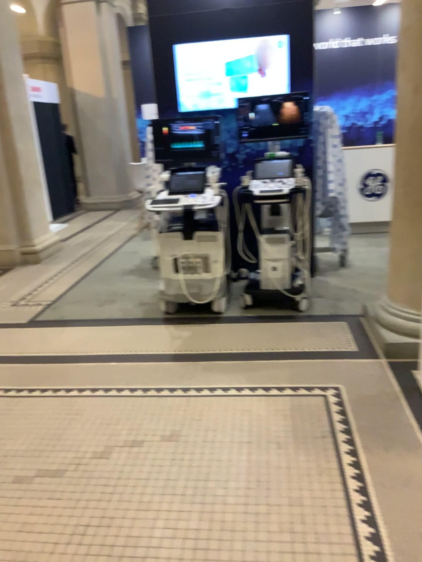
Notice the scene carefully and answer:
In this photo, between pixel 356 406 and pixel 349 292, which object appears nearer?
pixel 356 406

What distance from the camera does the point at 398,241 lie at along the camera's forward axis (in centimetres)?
294

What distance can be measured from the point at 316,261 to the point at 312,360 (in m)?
1.92

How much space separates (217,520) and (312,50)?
3648 mm

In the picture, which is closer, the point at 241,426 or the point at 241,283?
the point at 241,426

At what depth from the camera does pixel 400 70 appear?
8.72 feet

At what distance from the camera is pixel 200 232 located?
3.88m

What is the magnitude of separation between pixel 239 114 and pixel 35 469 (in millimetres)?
3108

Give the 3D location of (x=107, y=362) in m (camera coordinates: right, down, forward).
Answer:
(-0.69, 0.59, 3.18)

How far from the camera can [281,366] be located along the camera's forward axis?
295 cm

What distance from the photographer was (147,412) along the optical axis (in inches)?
101

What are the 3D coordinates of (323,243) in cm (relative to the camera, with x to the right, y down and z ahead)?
(113, -31, 472)

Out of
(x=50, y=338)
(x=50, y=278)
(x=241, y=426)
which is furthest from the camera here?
(x=50, y=278)

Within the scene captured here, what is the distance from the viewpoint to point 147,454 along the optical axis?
2236 millimetres

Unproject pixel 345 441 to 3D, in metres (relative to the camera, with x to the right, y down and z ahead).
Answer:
(0.64, 0.79, 2.23)

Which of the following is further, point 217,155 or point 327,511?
point 217,155

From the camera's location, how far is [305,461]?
2.12 meters

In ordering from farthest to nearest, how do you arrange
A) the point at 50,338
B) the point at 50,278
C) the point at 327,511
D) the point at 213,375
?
the point at 50,278 > the point at 50,338 > the point at 213,375 > the point at 327,511

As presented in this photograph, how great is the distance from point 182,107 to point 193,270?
4.80 feet

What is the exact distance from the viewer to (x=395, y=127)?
2.75 metres

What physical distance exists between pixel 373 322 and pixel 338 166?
169 centimetres

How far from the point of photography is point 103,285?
4676mm

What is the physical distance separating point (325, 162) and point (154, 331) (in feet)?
7.02
